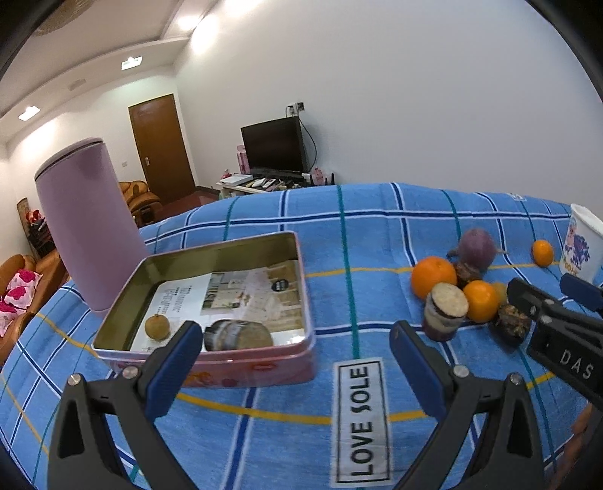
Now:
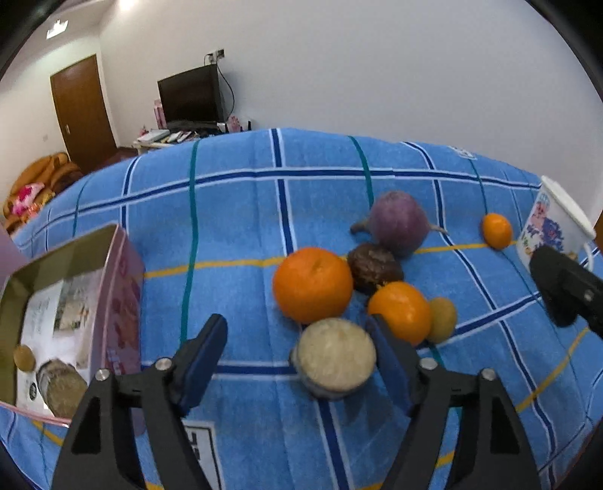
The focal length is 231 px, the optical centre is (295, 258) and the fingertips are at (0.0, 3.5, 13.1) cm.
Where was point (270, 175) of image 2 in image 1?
[396, 215]
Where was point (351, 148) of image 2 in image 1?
[444, 198]
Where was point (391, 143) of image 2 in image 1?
[467, 193]
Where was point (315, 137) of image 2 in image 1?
[421, 190]
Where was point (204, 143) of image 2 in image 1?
[344, 188]
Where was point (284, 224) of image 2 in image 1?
[407, 248]
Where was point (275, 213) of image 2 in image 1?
[400, 240]
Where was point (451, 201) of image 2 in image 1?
[510, 233]
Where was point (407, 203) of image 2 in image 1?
[482, 237]
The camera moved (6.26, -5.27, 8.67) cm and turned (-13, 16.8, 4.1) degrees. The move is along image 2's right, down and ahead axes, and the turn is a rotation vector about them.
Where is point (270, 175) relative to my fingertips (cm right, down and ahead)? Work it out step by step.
In image 1: (396, 215)
Lens distortion: too large to triangulate
Depth by eye ≈ 18.9 cm
Right of the camera ≈ -2.2 cm
Down from the camera ≈ -7.1 cm
From the fingertips = (right, down, depth) - fingertips = (-2.2, -7.1, 18.9) - (0.0, 3.5, 13.1) = (-2.2, -10.6, 5.8) cm
Would the fingertips close on that exact spot? no
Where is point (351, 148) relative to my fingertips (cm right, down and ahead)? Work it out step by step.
In image 1: (444, 198)
Lens distortion: too large to triangulate
Depth by eye ≈ 19.8 cm
Right of the camera ≈ 5.3 cm
Down from the camera ≈ -10.5 cm
From the fingertips = (right, down, depth) - fingertips = (5.3, -10.5, 19.8) - (0.0, 3.5, 13.1) = (5.3, -14.0, 6.7) cm
Would the fingertips close on that exact spot? no
